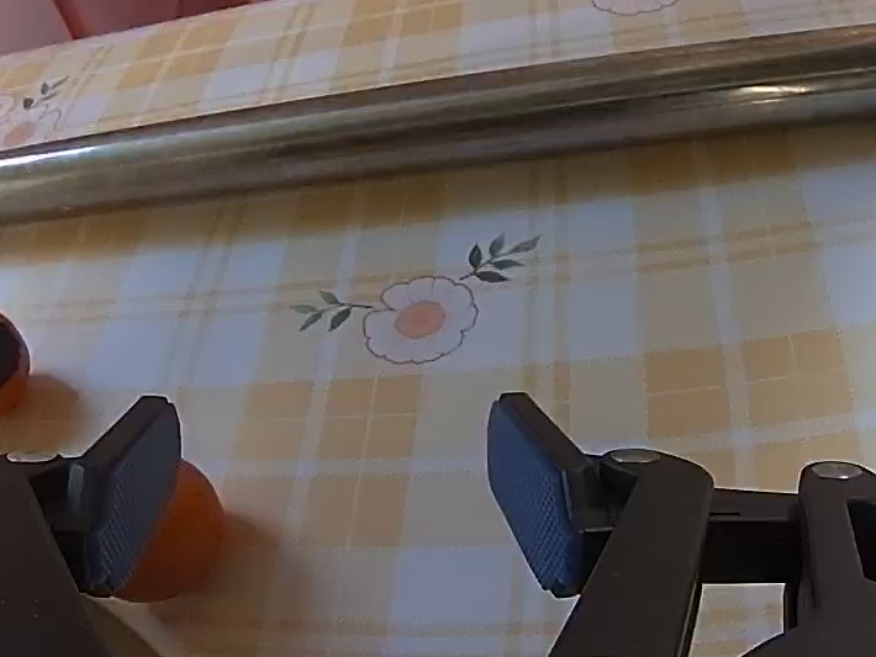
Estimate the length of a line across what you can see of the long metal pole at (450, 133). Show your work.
True size ≈ 2.6 cm
Opposite edges: (444, 78), (455, 166)
Size in the image = √((455 - 444)² + (166 - 78)²) = 89 px
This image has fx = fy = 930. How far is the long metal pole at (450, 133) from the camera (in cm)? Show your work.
Depth = focal length · true size / size in the image = 930 · 2.6 / 89 = 27.2 cm
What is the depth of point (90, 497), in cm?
9.9
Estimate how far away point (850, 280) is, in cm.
20.5
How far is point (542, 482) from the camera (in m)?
0.11
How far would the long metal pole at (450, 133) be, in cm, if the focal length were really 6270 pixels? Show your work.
Depth = focal length · true size / size in the image = 6270 · 2.6 / 89 = 183.2 cm
